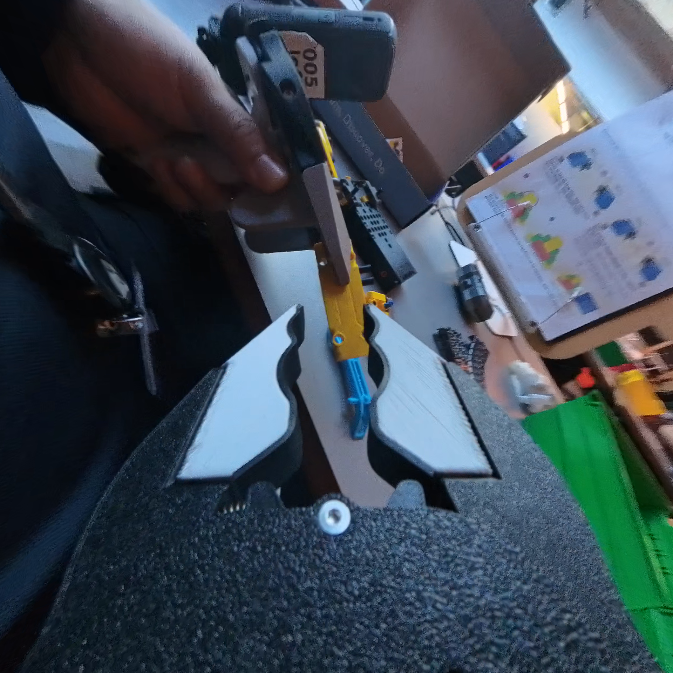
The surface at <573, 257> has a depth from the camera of 46.6cm.
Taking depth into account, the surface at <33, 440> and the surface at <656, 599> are 36.7cm apart.
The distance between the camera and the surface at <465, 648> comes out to 3.8cm.
